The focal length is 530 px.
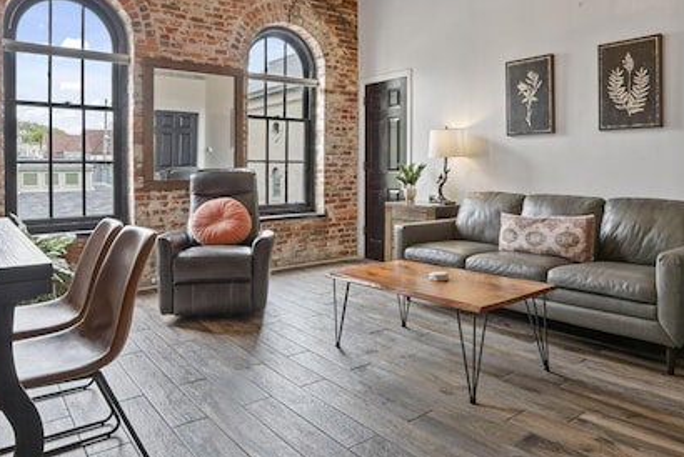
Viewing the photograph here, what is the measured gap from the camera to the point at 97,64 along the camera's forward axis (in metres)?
4.77

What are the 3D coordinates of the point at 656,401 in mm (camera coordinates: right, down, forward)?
(1502, 819, 2485)

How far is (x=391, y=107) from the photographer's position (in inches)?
234

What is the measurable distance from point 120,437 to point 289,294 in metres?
2.40

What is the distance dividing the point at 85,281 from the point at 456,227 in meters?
3.03

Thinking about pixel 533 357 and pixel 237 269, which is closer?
pixel 533 357

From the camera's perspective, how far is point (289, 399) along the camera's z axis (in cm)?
263

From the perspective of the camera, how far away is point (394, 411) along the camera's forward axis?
2.47 meters

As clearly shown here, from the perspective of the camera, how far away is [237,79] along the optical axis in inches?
211

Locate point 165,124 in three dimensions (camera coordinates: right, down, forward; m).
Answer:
(-1.65, -0.99, 5.02)

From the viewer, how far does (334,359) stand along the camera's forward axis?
314 cm

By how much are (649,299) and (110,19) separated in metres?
4.84

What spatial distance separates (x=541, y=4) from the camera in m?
4.30

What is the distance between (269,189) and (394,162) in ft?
4.75

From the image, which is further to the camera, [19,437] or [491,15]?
[491,15]

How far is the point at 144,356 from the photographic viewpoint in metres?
3.26

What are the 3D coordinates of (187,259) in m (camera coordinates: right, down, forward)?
(-1.10, 0.21, 3.92)

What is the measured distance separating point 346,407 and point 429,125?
3635 mm

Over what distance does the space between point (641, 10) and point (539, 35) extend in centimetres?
86

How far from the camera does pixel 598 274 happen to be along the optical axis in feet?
10.1

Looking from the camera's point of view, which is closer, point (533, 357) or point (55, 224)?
point (533, 357)

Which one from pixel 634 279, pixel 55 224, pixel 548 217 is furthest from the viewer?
pixel 55 224

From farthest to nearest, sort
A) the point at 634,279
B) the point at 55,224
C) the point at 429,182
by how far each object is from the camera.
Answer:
the point at 429,182, the point at 55,224, the point at 634,279
